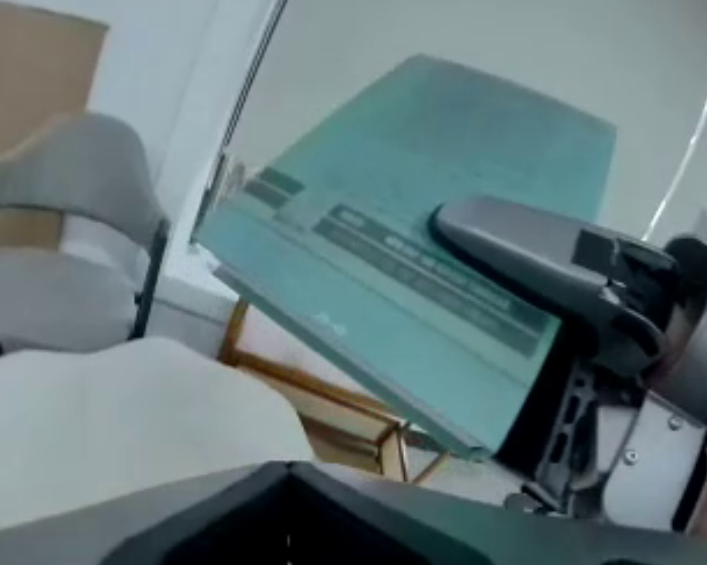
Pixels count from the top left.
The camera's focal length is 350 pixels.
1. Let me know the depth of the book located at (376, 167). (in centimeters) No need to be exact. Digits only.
18
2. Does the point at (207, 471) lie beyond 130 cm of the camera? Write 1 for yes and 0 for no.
0
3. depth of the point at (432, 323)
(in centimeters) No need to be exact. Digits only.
14
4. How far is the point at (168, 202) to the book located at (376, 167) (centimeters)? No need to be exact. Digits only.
85
